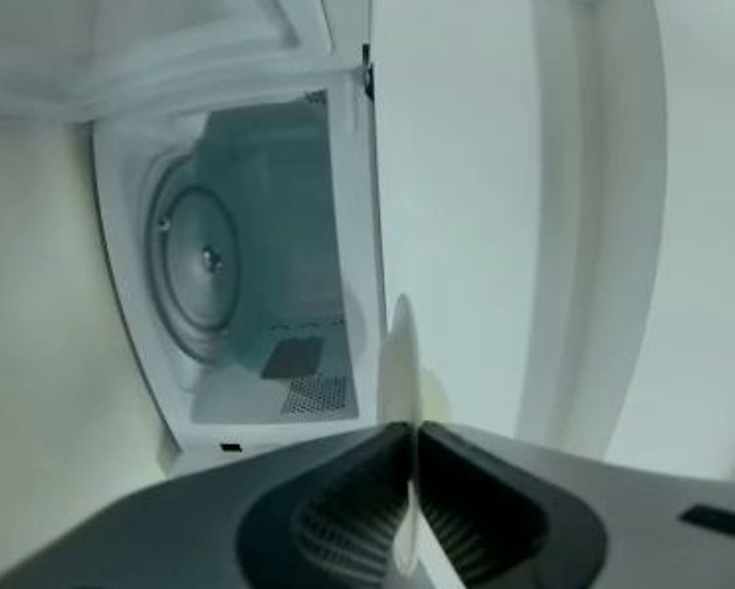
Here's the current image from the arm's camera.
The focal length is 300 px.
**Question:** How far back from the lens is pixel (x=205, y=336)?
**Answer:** 323 millimetres.

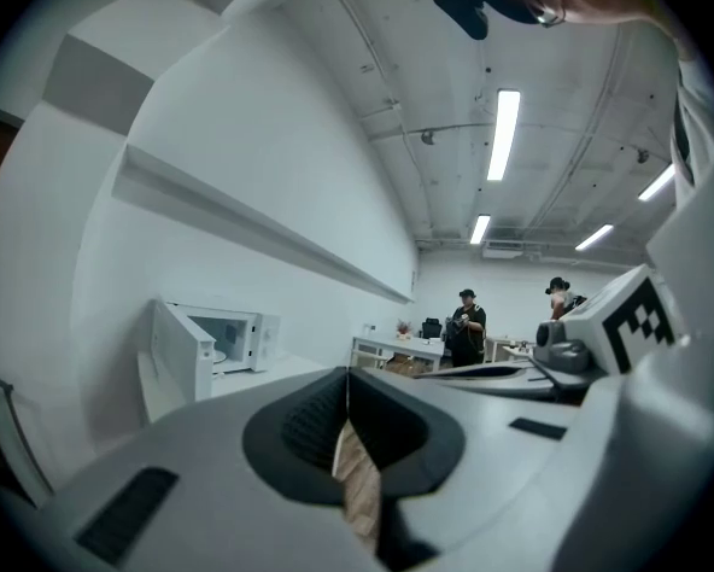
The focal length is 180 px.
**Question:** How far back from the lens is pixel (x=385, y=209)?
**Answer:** 2468 millimetres.

